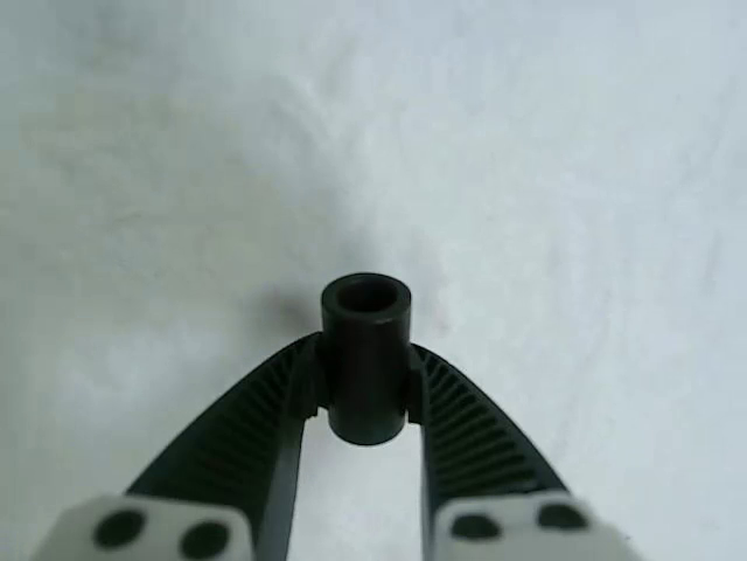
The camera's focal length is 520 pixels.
<question>I want to know how far the black sleeve near (368, 350) is from the camera. Roughly is fine.</question>
<answer>Roughly 4 inches.</answer>
<question>Is the width of the black sleeve near (368, 350) above 2 inches? Yes or no?</question>
<answer>No.</answer>
